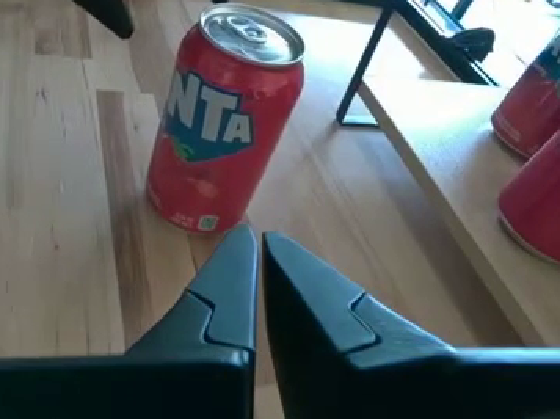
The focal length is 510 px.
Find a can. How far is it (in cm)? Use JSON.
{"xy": [225, 115], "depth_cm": 24.9}
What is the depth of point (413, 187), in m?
0.402
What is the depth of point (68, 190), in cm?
30.5
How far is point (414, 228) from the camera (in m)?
0.368
